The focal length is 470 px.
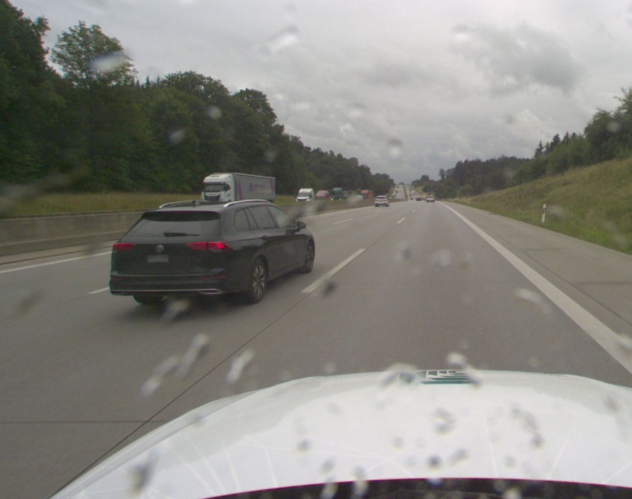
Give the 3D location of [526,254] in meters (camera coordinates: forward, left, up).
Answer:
(11.19, -5.34, -0.18)

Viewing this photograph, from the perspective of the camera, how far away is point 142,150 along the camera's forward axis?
82863 millimetres

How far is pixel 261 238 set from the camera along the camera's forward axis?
278 inches

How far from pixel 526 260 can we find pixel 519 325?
540 cm

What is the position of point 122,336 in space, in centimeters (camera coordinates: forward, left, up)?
(459, 152, -68)

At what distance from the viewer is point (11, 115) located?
59.0m

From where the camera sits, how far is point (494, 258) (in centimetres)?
1056

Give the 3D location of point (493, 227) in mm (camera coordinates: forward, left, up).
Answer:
(20057, -7978, 873)

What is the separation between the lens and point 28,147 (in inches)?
2415

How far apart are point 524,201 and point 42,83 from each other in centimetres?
5538

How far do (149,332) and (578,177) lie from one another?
50989mm

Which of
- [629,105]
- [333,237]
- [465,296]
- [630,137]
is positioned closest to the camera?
[465,296]

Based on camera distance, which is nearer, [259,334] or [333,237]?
[259,334]

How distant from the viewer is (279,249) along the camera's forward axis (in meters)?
8.07

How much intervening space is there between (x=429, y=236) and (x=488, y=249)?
4645 mm

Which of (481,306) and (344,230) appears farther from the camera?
(344,230)

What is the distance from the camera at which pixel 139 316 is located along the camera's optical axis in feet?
15.0

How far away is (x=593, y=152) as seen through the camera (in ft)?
186

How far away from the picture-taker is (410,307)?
20.8 ft

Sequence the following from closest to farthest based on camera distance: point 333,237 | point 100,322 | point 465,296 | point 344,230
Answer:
point 100,322 < point 465,296 < point 333,237 < point 344,230

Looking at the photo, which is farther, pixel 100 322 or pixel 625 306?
pixel 625 306

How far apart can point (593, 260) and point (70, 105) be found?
73.9 metres

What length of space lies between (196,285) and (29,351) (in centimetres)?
147
